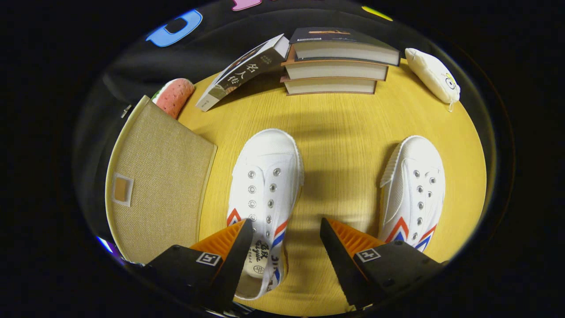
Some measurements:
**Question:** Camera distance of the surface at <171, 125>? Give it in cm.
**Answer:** 14.7 centimetres

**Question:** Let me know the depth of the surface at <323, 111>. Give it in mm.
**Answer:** 217 millimetres

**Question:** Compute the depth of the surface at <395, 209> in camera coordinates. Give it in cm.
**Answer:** 10.0 centimetres

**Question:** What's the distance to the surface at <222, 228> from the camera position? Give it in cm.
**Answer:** 20.0 centimetres

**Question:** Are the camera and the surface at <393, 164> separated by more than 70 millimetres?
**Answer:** Yes

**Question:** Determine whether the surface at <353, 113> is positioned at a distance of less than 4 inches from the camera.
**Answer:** No

